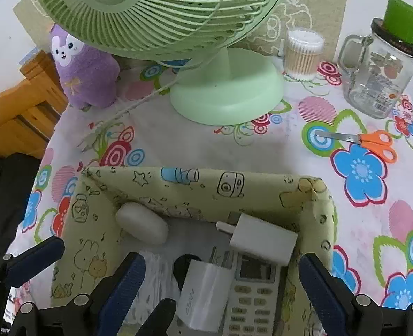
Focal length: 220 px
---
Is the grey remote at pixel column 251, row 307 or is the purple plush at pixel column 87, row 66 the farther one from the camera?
purple plush
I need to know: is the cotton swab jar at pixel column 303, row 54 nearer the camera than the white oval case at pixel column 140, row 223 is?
no
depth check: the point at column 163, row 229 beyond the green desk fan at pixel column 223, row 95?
no
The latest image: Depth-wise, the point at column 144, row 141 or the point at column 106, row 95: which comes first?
point at column 144, row 141
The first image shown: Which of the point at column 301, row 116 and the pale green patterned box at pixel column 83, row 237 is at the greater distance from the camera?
point at column 301, row 116
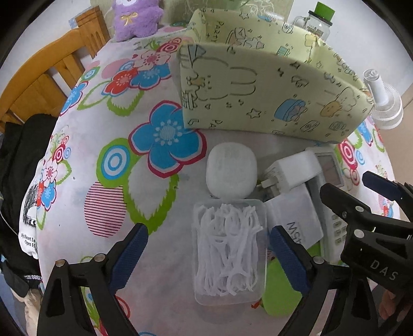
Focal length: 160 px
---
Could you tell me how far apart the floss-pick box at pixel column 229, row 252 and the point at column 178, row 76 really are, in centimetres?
14.3
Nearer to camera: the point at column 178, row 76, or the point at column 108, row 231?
point at column 178, row 76
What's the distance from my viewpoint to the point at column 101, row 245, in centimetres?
12.5
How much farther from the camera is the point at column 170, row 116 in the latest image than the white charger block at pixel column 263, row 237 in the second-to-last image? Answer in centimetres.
2.6
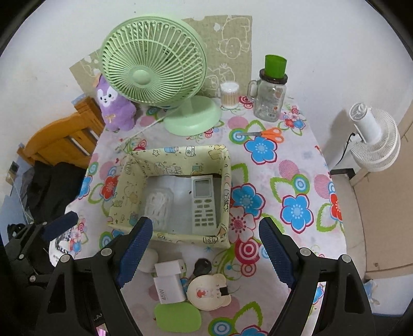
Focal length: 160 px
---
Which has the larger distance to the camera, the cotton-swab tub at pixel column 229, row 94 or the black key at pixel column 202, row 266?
cotton-swab tub
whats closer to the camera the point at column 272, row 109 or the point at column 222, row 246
point at column 222, row 246
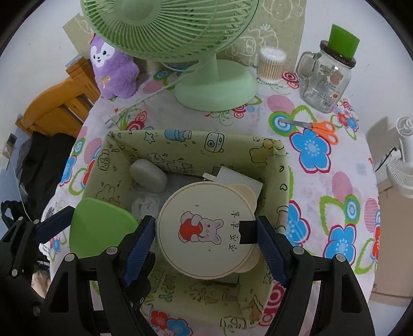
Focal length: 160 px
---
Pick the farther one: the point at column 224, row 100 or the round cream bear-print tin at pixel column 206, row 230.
point at column 224, row 100
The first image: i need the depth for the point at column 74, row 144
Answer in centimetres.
33.2
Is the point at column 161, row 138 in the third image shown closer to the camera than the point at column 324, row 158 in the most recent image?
no
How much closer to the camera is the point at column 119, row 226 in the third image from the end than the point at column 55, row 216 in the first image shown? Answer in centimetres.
13.9
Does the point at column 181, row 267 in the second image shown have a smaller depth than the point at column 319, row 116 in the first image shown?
yes
